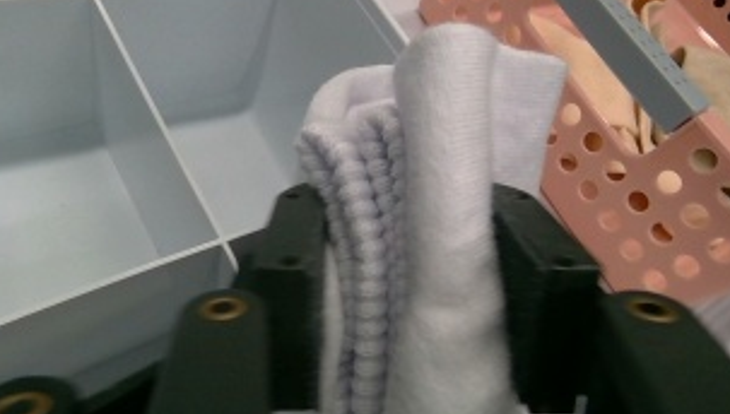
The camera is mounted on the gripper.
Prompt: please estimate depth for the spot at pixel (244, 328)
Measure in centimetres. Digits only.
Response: 6.6

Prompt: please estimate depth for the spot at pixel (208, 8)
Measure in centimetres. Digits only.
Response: 16.4

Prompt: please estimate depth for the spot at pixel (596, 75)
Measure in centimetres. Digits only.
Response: 25.5

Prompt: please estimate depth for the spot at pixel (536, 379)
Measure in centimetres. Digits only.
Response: 8.0

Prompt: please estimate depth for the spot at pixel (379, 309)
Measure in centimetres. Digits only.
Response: 9.1

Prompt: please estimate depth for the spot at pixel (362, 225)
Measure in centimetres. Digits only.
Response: 9.4

